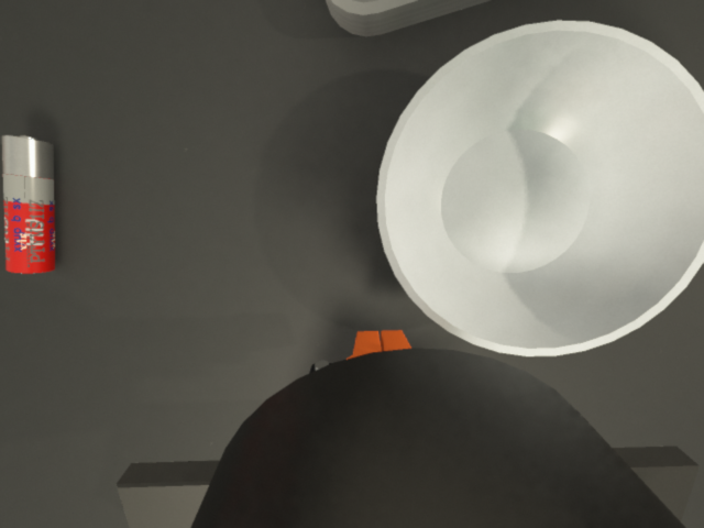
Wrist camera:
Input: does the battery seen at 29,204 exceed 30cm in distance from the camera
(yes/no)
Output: No
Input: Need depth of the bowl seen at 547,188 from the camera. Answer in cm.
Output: Roughly 14.3cm from the viewpoint.
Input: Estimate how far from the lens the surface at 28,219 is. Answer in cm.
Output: Roughly 16.2cm.
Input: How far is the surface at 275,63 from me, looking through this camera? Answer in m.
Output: The camera is 0.153m from the surface at 275,63.
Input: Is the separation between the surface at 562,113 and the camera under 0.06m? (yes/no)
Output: No
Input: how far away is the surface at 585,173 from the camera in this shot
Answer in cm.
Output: It's roughly 14.0cm from the lens.
